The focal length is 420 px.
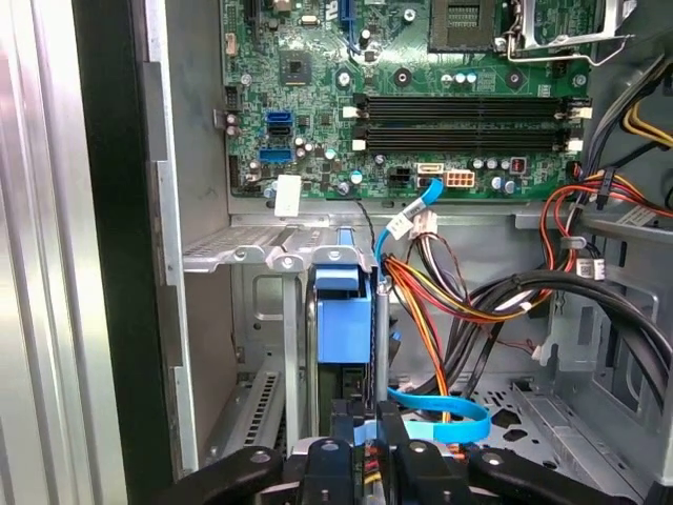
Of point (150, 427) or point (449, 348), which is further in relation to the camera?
point (449, 348)

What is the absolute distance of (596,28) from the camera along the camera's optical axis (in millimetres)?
266

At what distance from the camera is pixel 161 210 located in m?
0.148

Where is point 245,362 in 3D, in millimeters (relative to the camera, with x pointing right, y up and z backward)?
(-74, -84, -336)

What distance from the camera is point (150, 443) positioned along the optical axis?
159mm

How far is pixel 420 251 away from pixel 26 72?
31.6 cm

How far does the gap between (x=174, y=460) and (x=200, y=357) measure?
7.8 cm

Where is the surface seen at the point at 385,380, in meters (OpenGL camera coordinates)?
(0.021, -0.054, -0.183)

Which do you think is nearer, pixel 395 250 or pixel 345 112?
pixel 345 112

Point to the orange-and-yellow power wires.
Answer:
(422, 316)

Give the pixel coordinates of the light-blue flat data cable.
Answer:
(443, 407)

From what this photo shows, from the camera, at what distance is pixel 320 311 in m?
0.162

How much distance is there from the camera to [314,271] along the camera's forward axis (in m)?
0.163

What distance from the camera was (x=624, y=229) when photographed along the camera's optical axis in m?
0.239

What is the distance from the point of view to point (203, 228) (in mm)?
257

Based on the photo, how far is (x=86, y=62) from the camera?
133mm

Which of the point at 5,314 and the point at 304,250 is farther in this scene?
the point at 5,314

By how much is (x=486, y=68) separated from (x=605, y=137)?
0.093 metres

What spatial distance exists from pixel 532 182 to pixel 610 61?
0.096 m
